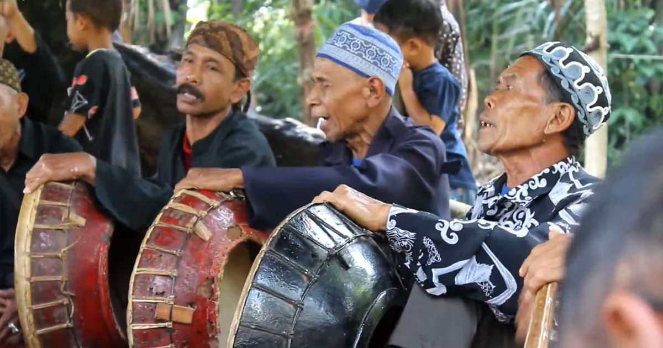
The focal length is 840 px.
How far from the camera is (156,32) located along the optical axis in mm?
4844

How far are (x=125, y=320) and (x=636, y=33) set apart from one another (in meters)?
4.87

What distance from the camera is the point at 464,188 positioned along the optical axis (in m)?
3.48

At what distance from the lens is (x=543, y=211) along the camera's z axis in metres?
1.75

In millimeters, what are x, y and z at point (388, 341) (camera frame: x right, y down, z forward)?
(117, 347, 1745)

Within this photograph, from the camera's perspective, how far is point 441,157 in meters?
2.29

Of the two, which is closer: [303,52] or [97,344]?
[97,344]

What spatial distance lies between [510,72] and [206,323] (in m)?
0.92

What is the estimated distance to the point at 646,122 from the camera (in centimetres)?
617

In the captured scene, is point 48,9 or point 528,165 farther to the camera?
point 48,9

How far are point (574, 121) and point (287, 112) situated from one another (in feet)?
17.9

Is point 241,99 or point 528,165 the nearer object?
point 528,165

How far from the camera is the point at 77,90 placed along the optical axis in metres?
3.15

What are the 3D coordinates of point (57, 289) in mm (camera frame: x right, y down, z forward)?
(-706, 299, 2174)

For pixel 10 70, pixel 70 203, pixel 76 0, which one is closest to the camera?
pixel 70 203

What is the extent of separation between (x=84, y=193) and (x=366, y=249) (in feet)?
2.96

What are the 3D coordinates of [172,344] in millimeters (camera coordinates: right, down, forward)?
(-372, 399, 1974)

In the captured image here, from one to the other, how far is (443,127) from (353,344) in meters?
1.55

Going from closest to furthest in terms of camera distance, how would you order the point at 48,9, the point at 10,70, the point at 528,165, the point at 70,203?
the point at 528,165 → the point at 70,203 → the point at 10,70 → the point at 48,9

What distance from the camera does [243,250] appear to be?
2.22 metres

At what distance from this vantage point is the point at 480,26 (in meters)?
7.18

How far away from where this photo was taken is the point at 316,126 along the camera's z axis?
4715 mm

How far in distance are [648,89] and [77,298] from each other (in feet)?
17.1
